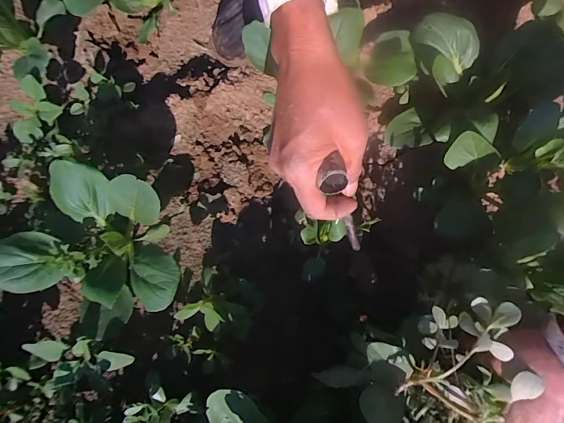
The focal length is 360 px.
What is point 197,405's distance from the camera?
1.082 feet

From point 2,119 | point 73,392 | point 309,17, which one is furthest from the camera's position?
point 2,119

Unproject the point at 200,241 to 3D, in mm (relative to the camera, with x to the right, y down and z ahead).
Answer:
(-90, 33, 402)

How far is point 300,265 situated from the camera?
393 mm

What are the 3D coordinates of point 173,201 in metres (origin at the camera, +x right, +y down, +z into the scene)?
(-0.122, -0.011, 0.410)

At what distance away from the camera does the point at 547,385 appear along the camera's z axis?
237 mm

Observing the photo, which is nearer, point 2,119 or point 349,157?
point 349,157

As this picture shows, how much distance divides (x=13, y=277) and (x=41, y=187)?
5.17 inches

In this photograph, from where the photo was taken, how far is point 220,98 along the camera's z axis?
40.5 cm

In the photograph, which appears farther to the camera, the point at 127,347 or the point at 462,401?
the point at 127,347

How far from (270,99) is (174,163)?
0.434ft

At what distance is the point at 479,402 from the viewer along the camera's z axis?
0.827 feet

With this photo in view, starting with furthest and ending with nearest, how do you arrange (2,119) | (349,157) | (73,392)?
(2,119) > (73,392) > (349,157)

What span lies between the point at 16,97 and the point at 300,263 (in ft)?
1.322

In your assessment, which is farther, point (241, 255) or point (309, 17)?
point (241, 255)

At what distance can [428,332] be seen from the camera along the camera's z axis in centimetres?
27.3

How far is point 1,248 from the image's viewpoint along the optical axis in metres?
0.310

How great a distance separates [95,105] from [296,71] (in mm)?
265

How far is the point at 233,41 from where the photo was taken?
1.307 ft

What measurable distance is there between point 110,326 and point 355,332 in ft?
0.759

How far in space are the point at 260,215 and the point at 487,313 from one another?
23.1 centimetres

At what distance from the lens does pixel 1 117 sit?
43.7 centimetres

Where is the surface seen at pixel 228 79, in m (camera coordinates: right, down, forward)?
(-0.061, -0.151, 0.408)
